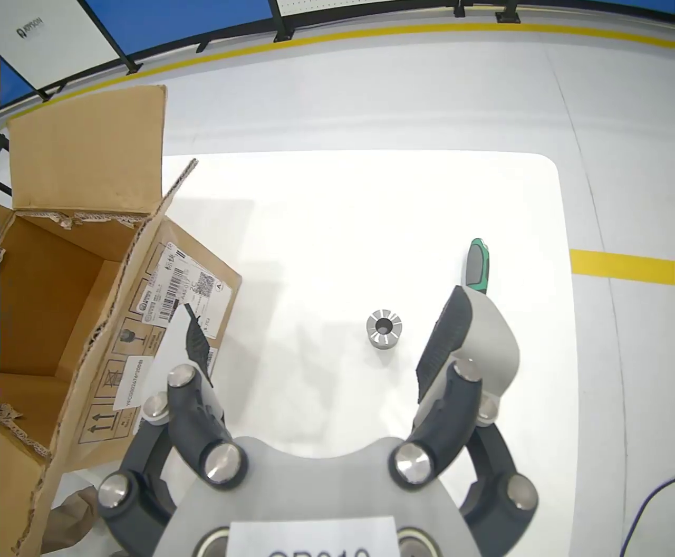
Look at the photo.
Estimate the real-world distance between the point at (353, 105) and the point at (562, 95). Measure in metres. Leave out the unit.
1.118

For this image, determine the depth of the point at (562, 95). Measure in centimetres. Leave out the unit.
118.8

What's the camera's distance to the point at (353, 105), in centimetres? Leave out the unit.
143.3

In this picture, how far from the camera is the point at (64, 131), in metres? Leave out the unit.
0.263

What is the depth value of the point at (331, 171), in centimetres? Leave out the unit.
42.8

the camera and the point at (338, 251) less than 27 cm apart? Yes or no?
no

